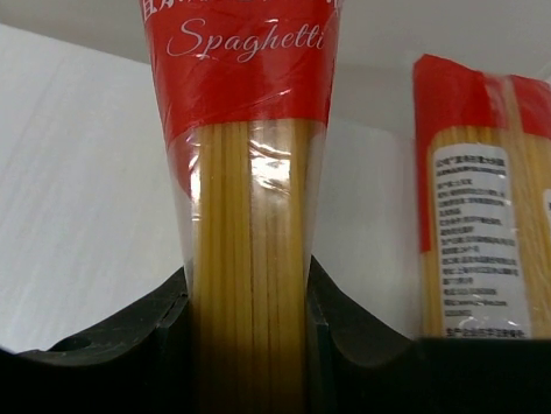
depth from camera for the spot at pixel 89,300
18.6 cm.

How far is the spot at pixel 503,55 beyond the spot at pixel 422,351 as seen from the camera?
36.7 cm.

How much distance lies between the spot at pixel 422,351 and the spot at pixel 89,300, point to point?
17.8 cm.

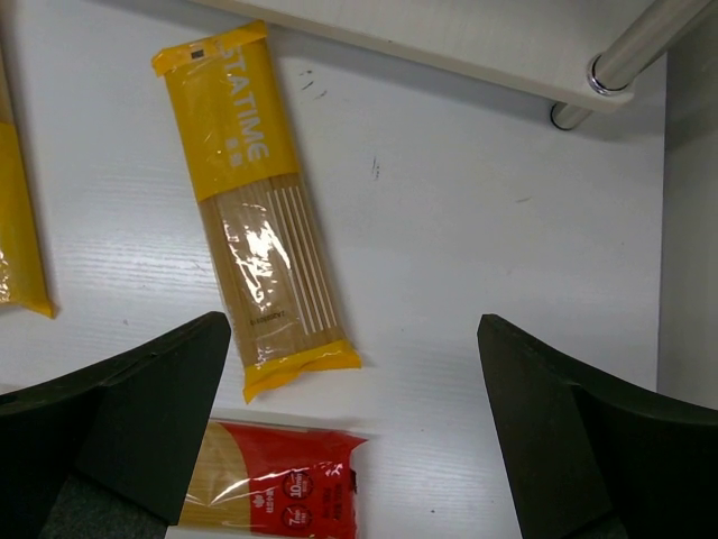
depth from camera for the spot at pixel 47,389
8.3 cm.

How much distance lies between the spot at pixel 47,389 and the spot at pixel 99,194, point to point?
32.0 cm.

